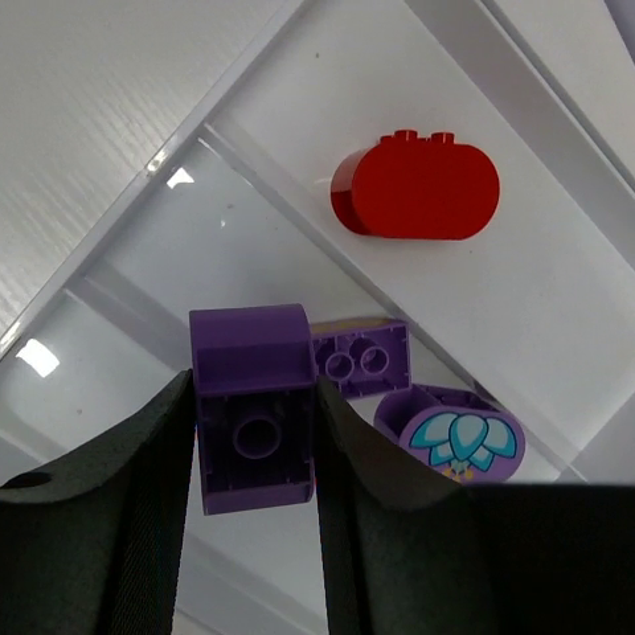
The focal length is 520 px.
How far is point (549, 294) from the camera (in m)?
0.257
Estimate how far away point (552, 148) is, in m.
0.236
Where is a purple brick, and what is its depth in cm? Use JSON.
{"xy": [253, 353], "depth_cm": 13.2}
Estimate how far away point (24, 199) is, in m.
0.213
